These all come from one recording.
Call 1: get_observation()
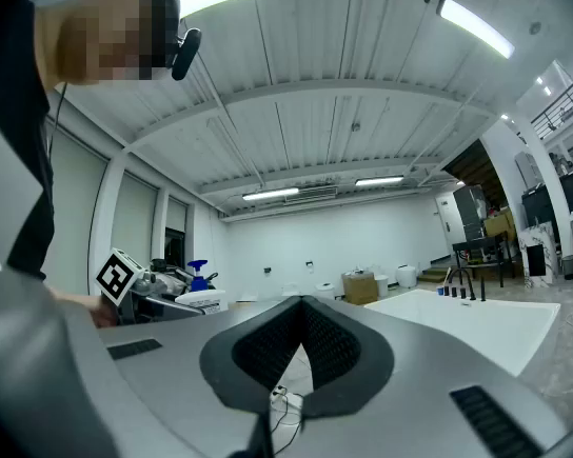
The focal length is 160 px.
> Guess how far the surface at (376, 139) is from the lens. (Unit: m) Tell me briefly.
About 2.31 m from the camera.
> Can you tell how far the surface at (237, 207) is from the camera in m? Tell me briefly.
4.74 m from the camera.
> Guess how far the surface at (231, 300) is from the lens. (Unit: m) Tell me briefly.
4.27 m.
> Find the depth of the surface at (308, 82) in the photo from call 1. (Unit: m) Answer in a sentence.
Its depth is about 1.32 m.
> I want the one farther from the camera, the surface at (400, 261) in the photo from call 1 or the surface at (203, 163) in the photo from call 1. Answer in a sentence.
I'd go with the surface at (400, 261) in the photo from call 1.
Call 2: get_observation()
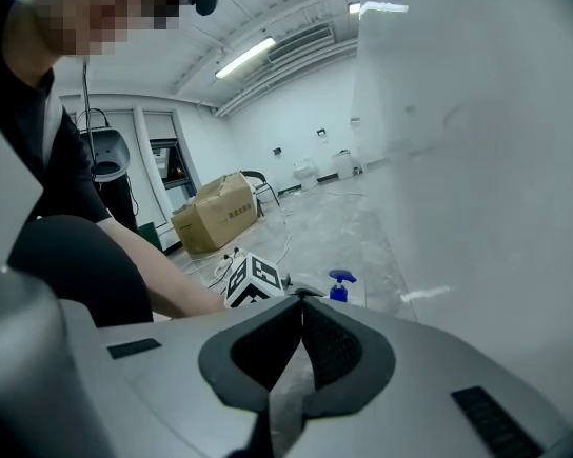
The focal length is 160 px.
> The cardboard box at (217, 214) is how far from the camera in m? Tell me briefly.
1.52 m from the camera.
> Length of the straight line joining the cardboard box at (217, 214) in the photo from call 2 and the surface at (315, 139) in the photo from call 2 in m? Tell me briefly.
About 2.94 m, straight-line.
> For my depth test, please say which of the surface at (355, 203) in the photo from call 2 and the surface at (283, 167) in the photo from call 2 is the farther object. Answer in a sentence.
The farther one is the surface at (283, 167) in the photo from call 2.
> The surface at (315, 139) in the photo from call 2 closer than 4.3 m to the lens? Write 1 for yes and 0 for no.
1
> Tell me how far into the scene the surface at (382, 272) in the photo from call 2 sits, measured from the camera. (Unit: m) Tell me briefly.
0.47 m.
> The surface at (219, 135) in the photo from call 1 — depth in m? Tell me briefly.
Somewhere near 2.05 m.
